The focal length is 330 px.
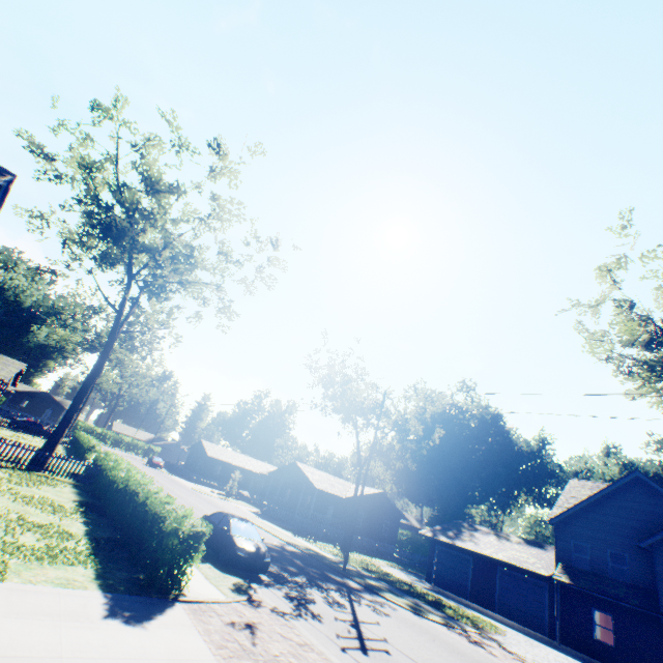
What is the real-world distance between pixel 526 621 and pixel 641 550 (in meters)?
8.95

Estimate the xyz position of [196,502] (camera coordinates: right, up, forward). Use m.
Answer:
(-12.04, -15.27, 29.52)

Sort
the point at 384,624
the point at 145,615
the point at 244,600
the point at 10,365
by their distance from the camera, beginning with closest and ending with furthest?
the point at 145,615 → the point at 244,600 → the point at 384,624 → the point at 10,365

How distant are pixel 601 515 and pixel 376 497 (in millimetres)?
25279

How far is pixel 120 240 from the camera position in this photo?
71.9 feet

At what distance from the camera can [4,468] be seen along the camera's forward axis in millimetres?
17672

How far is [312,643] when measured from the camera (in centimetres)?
897

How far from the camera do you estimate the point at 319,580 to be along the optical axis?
53.8 feet

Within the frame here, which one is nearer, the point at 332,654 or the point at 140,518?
the point at 332,654

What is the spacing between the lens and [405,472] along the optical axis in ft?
172

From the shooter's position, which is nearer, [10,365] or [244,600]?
[244,600]

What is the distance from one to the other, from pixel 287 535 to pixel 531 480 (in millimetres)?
45469

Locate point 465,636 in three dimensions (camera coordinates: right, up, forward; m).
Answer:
(6.06, -13.78, 14.97)

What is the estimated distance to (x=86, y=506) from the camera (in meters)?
15.5

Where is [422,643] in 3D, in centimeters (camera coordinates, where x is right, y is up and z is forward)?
(330, -1137, 1206)

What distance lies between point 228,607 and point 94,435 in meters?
83.5

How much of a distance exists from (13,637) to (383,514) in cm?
4366

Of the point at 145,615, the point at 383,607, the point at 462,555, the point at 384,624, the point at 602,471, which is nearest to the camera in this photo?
the point at 145,615

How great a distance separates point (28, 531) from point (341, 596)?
40.2 ft

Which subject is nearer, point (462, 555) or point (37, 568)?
point (37, 568)

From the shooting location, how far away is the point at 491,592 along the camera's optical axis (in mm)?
25203

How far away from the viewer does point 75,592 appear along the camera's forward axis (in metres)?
7.57

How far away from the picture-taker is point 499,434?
2167 inches
